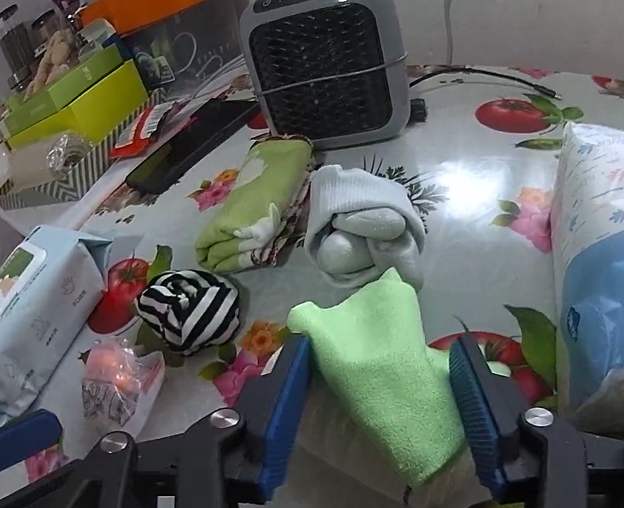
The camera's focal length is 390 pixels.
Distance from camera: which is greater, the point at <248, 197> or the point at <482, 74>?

the point at <482, 74>

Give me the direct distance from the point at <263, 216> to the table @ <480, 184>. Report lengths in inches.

5.5 inches

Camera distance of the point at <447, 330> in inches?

6.6 inches

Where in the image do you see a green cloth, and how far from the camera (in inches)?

<392, 359>, 4.3 inches

